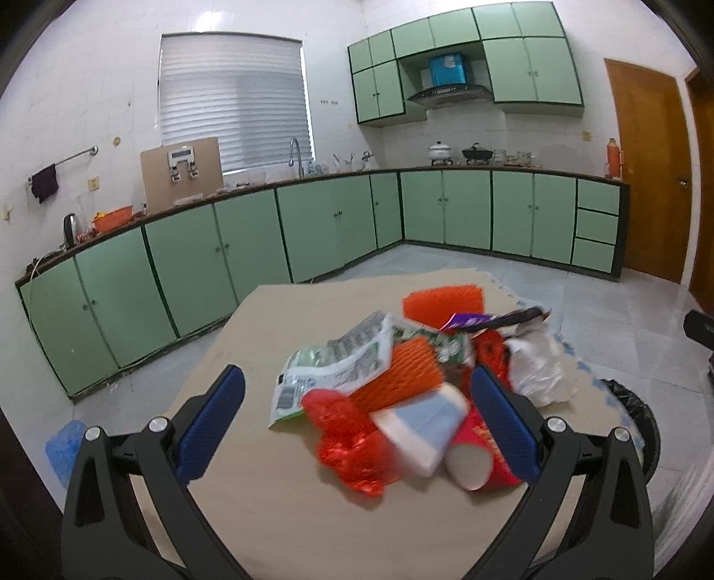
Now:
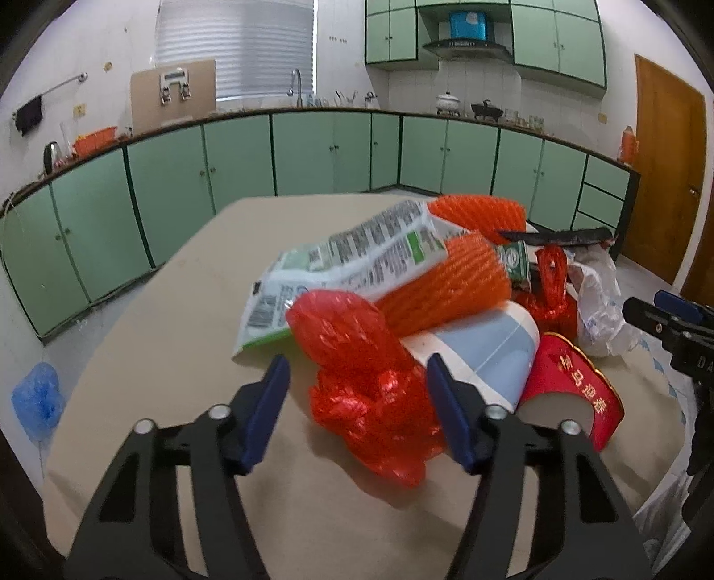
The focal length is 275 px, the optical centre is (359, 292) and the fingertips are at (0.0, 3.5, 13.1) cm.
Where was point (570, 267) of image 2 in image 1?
[505, 345]
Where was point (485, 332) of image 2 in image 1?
[424, 406]
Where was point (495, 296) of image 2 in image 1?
[430, 383]
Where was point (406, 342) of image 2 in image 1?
[374, 414]
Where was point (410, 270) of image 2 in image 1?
[373, 372]
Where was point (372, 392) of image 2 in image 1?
[351, 445]
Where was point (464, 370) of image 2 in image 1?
[408, 430]
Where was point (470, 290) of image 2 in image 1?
[411, 382]
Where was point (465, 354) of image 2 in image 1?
[409, 420]
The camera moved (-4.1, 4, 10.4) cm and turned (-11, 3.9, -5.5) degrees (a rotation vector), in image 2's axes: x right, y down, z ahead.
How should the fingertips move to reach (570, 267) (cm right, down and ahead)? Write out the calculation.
In image 1: (505, 345)
Lens distortion: too large to triangulate
Depth: about 17.9 cm
Right of the camera: about 17.6 cm
Down from the camera: about -2.0 cm
Offset = (right, down, depth) - fingertips = (17.6, -2.0, 17.9) - (0.0, 3.5, 13.1) = (17.6, -5.5, 4.8) cm
Between the fingers? no
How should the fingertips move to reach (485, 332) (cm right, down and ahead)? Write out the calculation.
In image 1: (424, 406)
Lens distortion: small
Without the rotation = (424, 406) rotated by (11, -3.9, 5.5) degrees = (393, 351)
Parallax in x = 393 - 485 = -92 px
Pixels from centre = 393 - 359 = 34 px
Depth = (focal length * move right - pixels from centre * move ahead) / parallax = (275 * (-4.1) - 34 * 10.4) / (-92) = (-1127.5 - 353.6) / (-92) = -1481.1 / (-92) = 16.1 cm
Right of the camera: about 8.1 cm
Down from the camera: about 2.6 cm
Offset = (right, down, depth) - fingertips = (8.1, 2.6, 16.1) - (0.0, 3.5, 13.1) = (8.1, -0.9, 3.0) cm
Between the fingers? no
